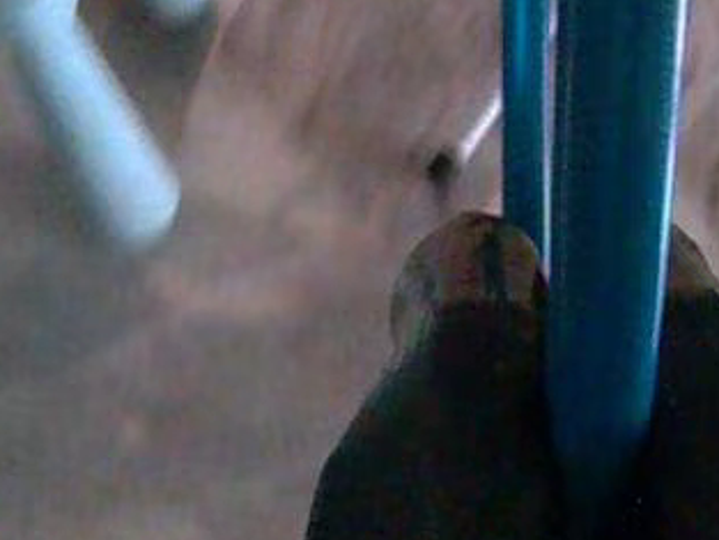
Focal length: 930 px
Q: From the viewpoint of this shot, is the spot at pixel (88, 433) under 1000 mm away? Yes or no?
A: yes
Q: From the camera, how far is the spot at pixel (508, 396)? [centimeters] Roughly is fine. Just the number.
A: 6
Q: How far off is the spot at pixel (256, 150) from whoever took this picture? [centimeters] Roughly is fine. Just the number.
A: 85
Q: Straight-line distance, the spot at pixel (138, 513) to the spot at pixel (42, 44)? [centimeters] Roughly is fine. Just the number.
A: 34
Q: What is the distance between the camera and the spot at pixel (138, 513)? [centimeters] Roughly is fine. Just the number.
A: 72
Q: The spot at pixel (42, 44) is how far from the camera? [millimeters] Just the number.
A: 601
